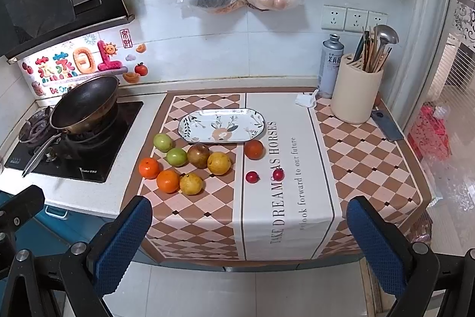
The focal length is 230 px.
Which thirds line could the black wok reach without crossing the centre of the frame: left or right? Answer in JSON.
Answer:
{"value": "left"}
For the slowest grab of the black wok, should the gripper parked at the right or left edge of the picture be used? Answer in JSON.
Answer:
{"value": "right"}
